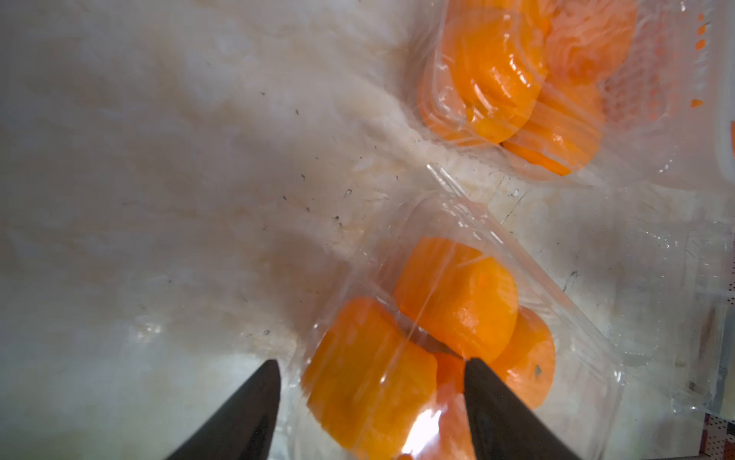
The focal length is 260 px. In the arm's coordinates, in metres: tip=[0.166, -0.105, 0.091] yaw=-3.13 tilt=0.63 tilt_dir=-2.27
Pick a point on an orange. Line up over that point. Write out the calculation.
Orange: at (370, 378)
Where the gripper would land: (317, 308)
Offset right in the picture: about 0.010 m
Offset up in the picture: about -0.015 m
Picture right, in the arm's axes = (cos(yaw), sin(yaw)) = (cos(-3.13), sin(-3.13)) = (-1.000, -0.012)
Picture up, in the arm's axes = (-sin(yaw), cos(yaw)) = (0.012, -1.000)
Move = offset right * picture right + offset up * picture up = 0.010 * (-1.000, -0.012) + (-0.015) * (0.012, -1.000) = (-0.010, 0.015) m
Target = tip + move = (0.166, -0.105) + (-0.010, 0.015) = (0.156, -0.090) m
Distance to move = sqrt((-0.010)^2 + 0.015^2) = 0.018 m
Lined up before the move (within 0.02 m)? 0.018 < 0.02, so yes
